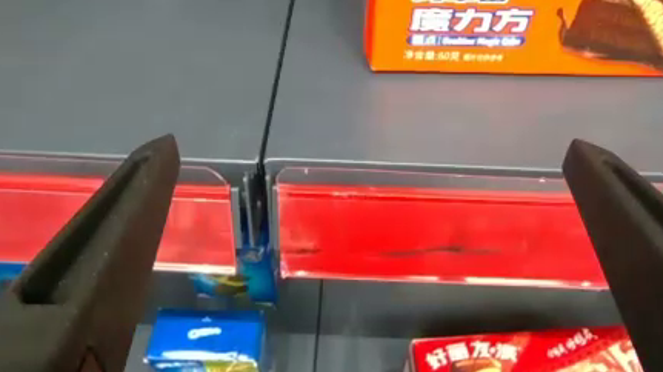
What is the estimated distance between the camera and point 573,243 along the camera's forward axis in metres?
0.21

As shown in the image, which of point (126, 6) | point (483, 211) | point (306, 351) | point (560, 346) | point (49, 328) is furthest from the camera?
point (306, 351)

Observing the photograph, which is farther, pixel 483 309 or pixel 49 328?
pixel 483 309

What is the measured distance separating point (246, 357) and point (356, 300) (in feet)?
0.60

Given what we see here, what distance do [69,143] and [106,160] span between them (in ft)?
0.07

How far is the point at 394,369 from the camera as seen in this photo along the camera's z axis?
565mm

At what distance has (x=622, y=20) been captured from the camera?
21.0cm

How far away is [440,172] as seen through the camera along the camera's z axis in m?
0.20

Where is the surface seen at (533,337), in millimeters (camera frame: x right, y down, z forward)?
(194, 146, 483)

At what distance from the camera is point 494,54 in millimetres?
225

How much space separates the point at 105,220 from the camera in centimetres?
9.2

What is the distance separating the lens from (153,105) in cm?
22.6

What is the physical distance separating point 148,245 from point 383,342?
51.6 cm

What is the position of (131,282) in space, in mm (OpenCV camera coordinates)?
(-37, 18, 94)

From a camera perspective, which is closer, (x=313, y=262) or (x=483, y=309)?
(x=313, y=262)

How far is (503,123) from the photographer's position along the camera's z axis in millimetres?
216

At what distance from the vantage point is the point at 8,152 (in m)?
0.21

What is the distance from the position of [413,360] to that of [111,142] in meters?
0.37

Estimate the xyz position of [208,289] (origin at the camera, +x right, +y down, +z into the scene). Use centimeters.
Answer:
(-12.7, 10.8, 52.7)

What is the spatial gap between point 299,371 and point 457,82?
1.424ft

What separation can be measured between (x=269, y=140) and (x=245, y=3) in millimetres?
103

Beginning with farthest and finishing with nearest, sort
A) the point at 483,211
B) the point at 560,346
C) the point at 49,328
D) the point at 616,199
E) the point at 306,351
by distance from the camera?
the point at 306,351, the point at 560,346, the point at 483,211, the point at 616,199, the point at 49,328

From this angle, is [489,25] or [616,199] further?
[489,25]
